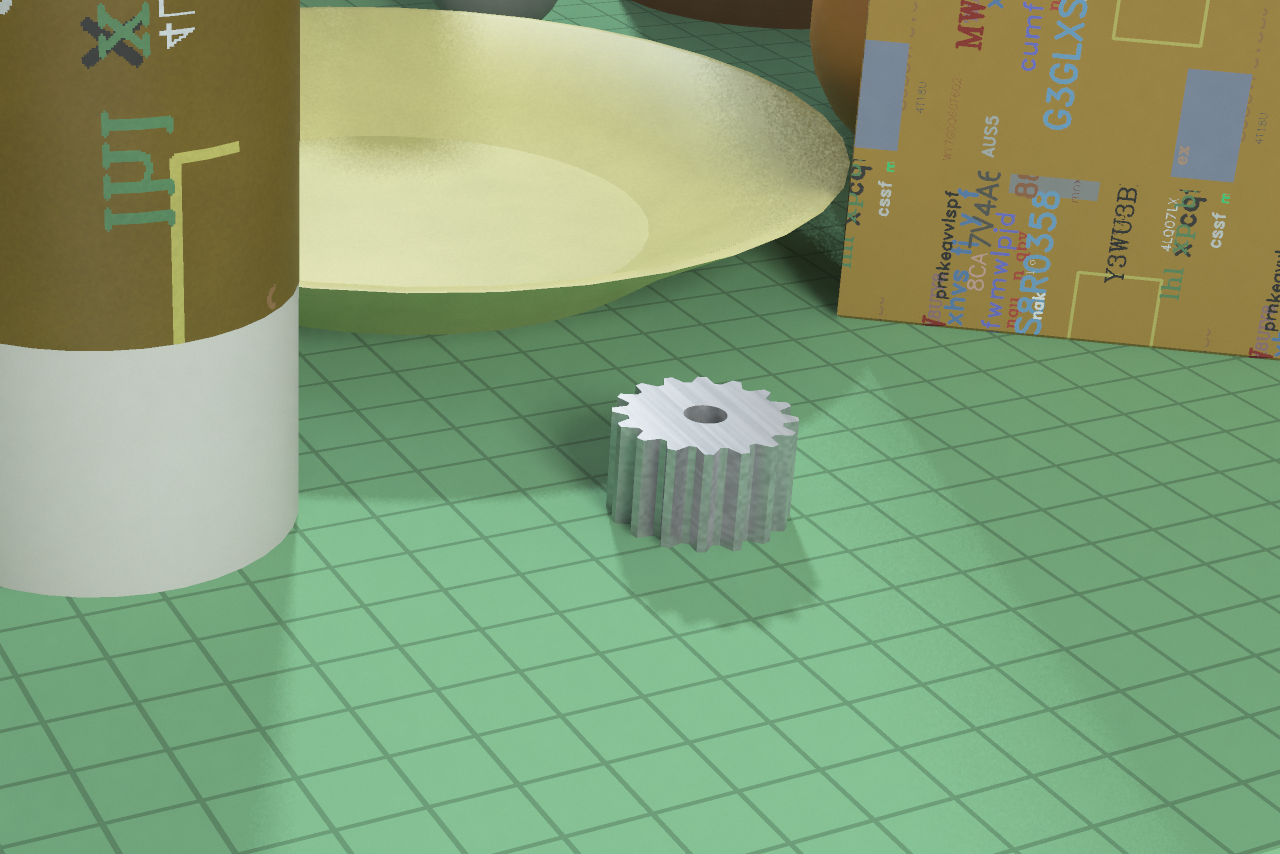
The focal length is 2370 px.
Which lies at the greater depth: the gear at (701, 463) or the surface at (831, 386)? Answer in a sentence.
The surface at (831, 386) is the farther one.
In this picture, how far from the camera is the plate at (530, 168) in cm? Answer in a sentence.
The depth is 53.4 centimetres.
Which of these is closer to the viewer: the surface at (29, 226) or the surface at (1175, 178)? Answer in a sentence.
It's the surface at (29, 226).
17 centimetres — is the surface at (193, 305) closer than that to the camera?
no
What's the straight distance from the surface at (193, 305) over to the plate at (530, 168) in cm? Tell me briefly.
About 20.2 centimetres.
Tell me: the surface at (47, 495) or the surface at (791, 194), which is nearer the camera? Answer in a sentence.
The surface at (47, 495) is closer.
